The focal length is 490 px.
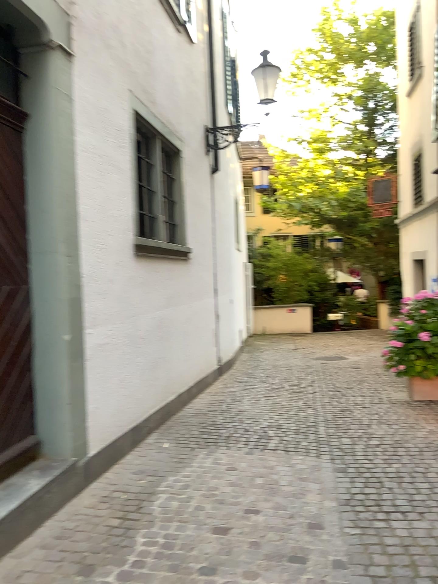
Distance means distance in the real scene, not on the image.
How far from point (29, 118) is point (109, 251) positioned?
1.23 metres

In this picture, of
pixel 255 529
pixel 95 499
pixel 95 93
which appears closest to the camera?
pixel 255 529

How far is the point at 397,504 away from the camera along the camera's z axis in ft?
9.82

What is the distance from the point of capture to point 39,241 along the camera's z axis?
10.3 ft

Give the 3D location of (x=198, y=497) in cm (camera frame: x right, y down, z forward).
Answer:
(-12, 135, 312)

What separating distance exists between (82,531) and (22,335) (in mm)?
1237

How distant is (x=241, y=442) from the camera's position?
4.27 meters

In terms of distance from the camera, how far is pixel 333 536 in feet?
8.65

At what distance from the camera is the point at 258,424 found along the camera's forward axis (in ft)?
15.9

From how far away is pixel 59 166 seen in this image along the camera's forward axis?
321 centimetres

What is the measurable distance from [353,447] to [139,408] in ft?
6.35

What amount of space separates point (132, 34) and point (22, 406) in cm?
361

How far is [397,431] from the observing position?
14.8 ft

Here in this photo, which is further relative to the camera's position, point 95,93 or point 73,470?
point 95,93

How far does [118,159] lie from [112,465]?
2512mm

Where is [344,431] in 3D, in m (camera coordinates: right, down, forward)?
(1.18, 1.36, 4.57)

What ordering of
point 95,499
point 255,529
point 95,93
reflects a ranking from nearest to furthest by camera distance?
point 255,529 → point 95,499 → point 95,93

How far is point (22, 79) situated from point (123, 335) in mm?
2109

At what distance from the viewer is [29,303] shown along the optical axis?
10.4 feet

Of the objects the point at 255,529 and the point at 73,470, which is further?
the point at 73,470

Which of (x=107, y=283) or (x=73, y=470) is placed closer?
(x=73, y=470)

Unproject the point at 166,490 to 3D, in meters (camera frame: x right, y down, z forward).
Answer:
(-0.34, 1.35, 3.22)

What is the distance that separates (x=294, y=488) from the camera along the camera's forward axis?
10.7ft
